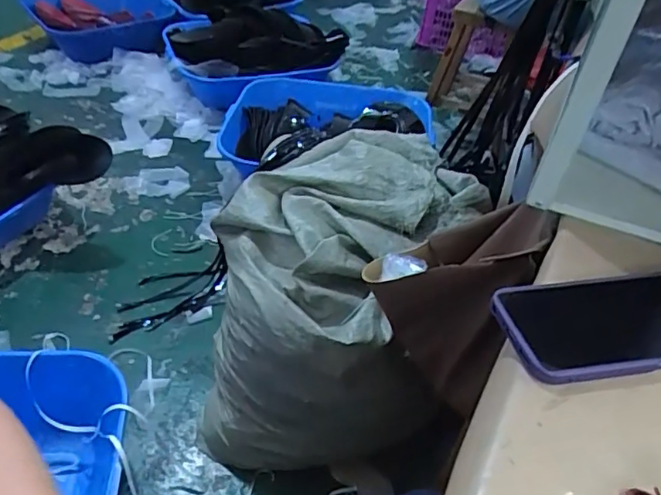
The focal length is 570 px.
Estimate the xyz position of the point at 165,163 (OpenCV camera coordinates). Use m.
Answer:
(-0.461, -0.235, 1.546)

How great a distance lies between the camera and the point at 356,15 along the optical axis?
2.047m

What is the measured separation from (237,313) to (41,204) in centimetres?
66.2

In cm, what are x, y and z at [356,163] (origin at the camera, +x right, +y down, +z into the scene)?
(3.9, -13.8, 94.1)

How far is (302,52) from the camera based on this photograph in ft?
5.487

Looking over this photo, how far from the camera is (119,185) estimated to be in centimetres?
142.3

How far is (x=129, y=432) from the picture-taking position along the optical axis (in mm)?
1041

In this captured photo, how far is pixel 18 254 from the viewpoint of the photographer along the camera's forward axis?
1231 mm

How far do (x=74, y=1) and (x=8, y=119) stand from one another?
0.489 metres

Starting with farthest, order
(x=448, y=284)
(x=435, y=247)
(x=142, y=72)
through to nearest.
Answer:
(x=142, y=72)
(x=435, y=247)
(x=448, y=284)

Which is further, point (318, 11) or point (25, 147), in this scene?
point (318, 11)

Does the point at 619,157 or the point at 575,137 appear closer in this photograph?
the point at 575,137

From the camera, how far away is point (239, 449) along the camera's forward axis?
1.011 metres

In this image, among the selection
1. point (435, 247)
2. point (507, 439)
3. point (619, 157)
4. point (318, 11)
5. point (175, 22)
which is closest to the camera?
point (507, 439)

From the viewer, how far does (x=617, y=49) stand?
0.442m

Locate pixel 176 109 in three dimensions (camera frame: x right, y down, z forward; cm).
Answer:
(-44.0, -39.5, 158.1)

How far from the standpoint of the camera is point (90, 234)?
1316 millimetres

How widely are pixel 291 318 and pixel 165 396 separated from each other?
0.457 metres

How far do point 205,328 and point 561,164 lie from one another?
908mm

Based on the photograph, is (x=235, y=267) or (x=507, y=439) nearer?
(x=507, y=439)

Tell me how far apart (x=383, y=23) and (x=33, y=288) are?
1560mm

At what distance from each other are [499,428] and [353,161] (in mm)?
632

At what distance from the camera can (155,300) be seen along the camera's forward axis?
4.076ft
